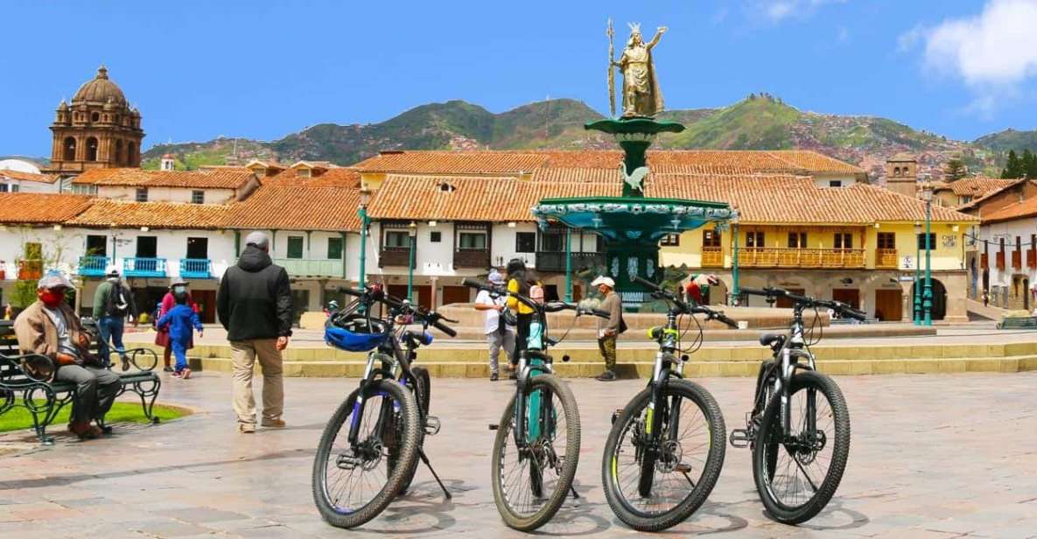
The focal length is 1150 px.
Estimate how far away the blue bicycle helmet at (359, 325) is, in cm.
685.2
